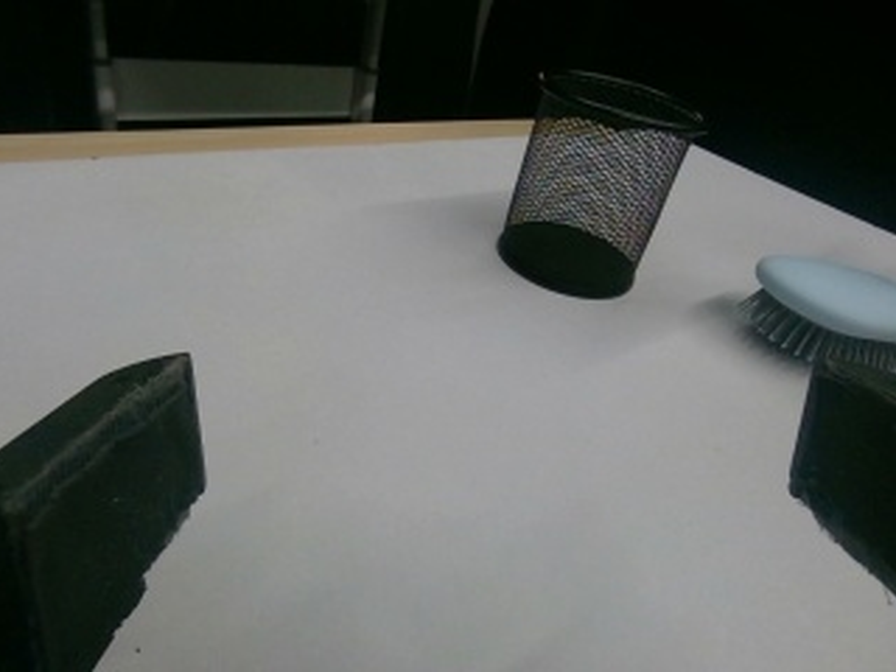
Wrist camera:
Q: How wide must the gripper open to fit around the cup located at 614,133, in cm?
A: About 7.6 centimetres, judging by the image.
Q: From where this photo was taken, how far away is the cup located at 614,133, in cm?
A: It's 28.4 centimetres away.
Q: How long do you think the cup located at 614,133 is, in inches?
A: That's around 4.8 inches.
